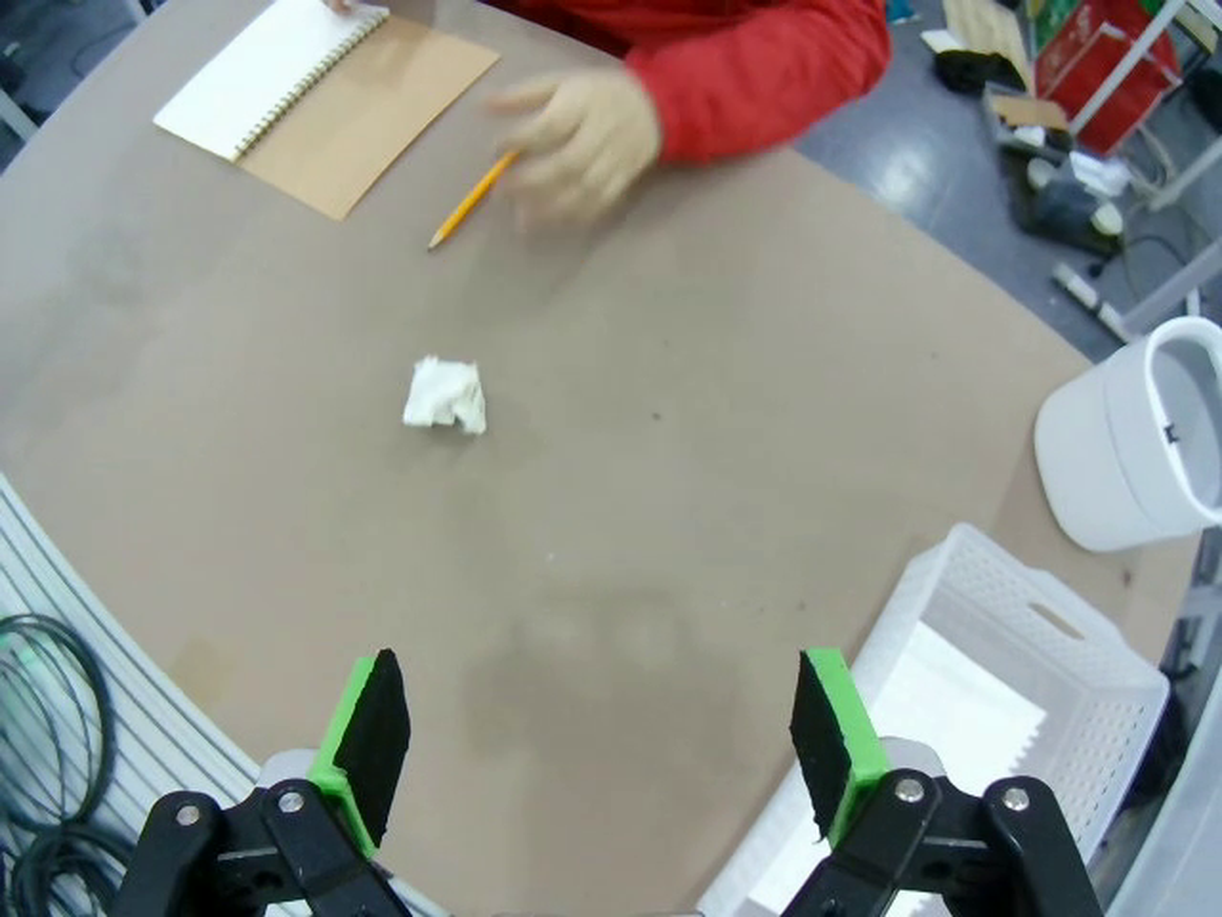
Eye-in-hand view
Relative to the white bin seen at x=1131, y=430, is steering to the left a move away from or toward it? Format: JSON -> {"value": "away from"}
Which side of the image has the white bin seen at x=1131, y=430 in it, right or left? Format: JSON -> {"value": "right"}
